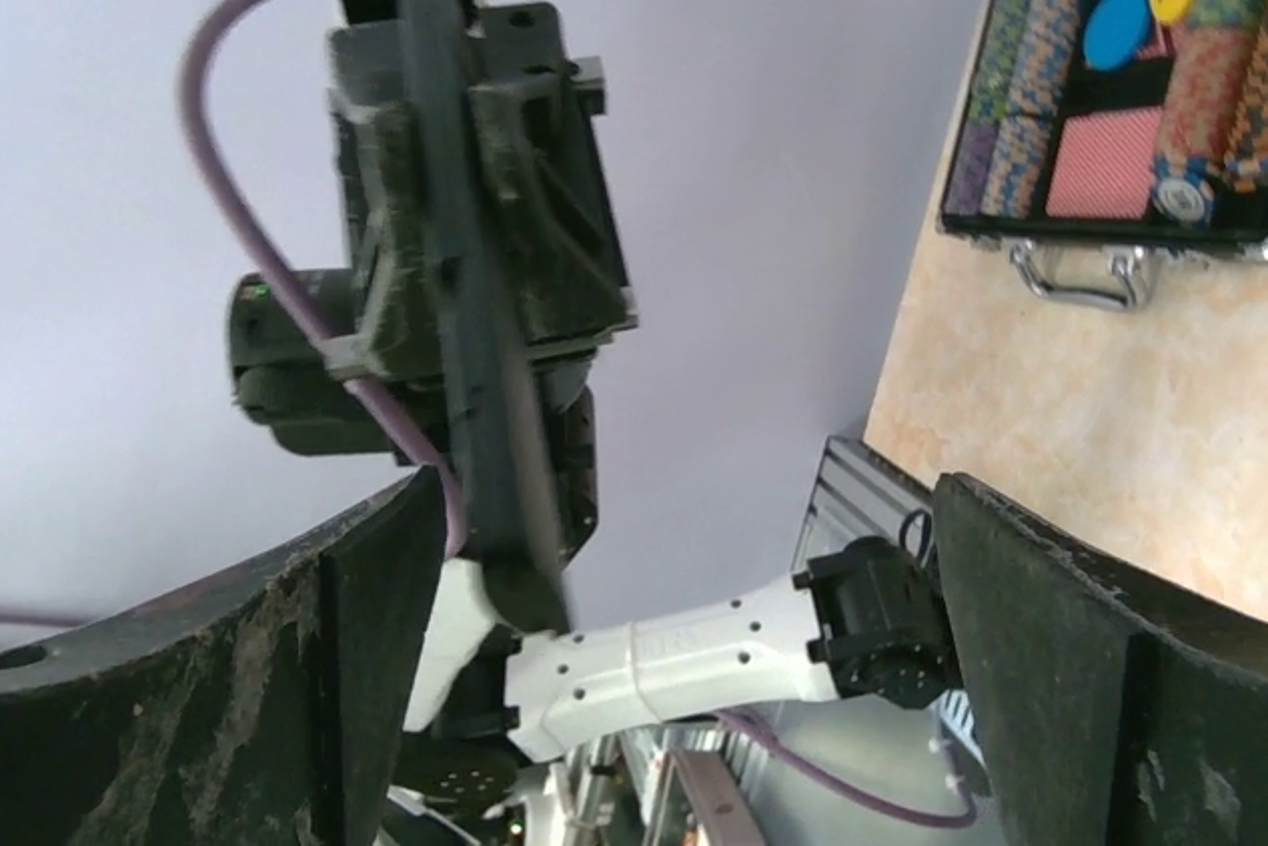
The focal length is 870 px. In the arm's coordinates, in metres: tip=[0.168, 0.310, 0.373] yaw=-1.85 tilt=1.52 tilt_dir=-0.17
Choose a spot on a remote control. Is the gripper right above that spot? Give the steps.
Remote control: pixel (487, 365)
Where the gripper would land: (688, 490)
Gap right in the picture: about 0.013 m (measured parallel to the ground, though from here the point appears left of the landing spot)
Gap up in the picture: about 0.008 m
Picture right, in the arm's axes = (cos(yaw), sin(yaw)) = (cos(-1.85), sin(-1.85)) = (-0.276, -0.961)
Picture up, in the arm's axes = (-sin(yaw), cos(yaw)) = (0.961, -0.276)
Move = gap right * picture right + gap up * picture up = 0.013 * (-0.276, -0.961) + 0.008 * (0.961, -0.276) = (0.004, -0.015) m
Target = tip + move = (0.168, 0.310) + (0.004, -0.015) = (0.172, 0.295) m
Length of the move = sqrt(0.004^2 + (-0.015)^2) = 0.016 m
Lined up (within 0.02 m)? 0.016 < 0.02, so yes
